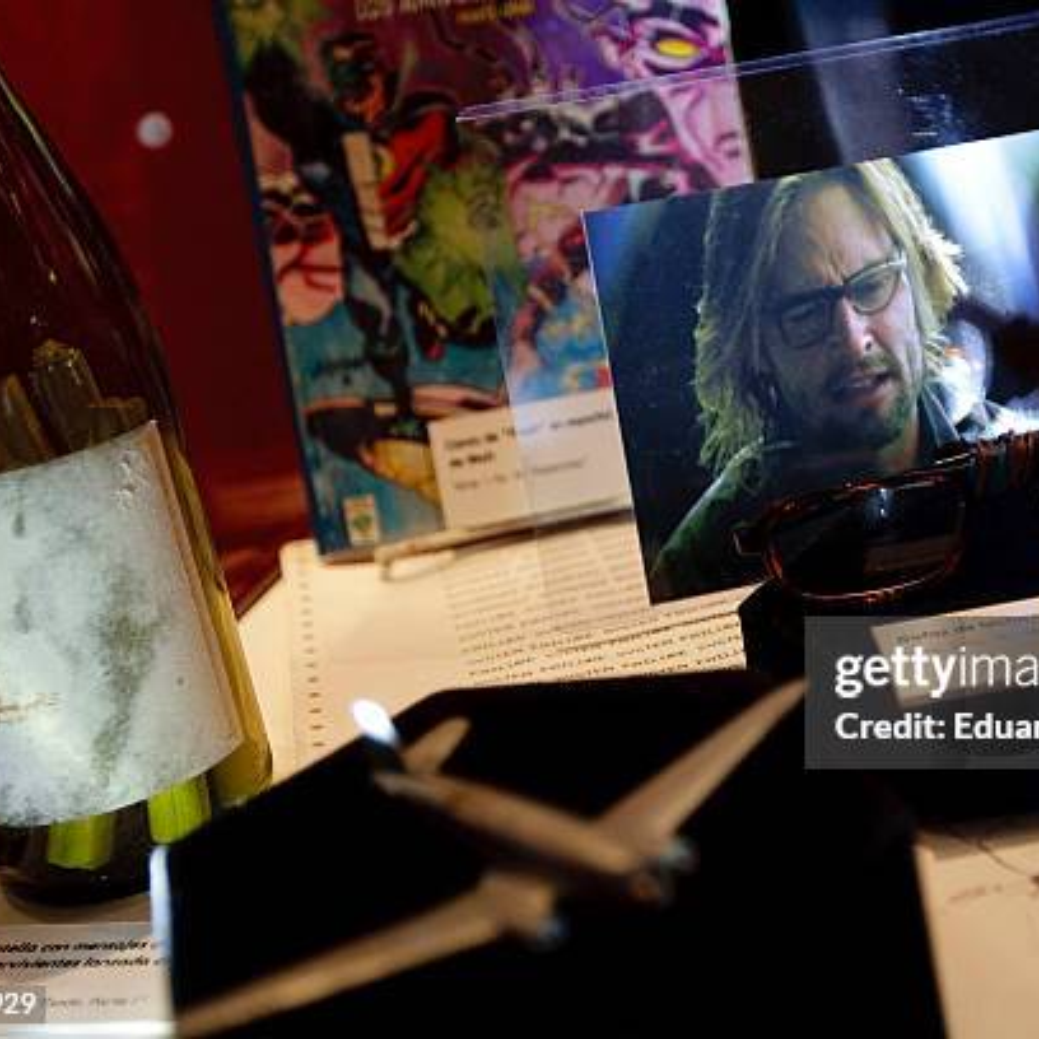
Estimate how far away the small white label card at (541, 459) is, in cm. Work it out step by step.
Edge pixels: (435, 474), (622, 445)
True size ≈ 8.2 cm
Size in the image = √((622 - 435)² + (474 - 445)²) = 189 px
Focal length ≈ 1620 px
Distance from the camera = focal length × true size / size in the image = 1620 × 8.2 / 189 = 70.3 cm
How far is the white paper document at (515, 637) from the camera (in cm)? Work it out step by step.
Edge pixels: (285, 655), (739, 622)
True size ≈ 17.6 cm
Size in the image = √((739 - 285)² + (655 - 622)²) = 455 px
Distance from the camera = focal length × true size / size in the image = 1620 × 17.6 / 455 = 62.7 cm
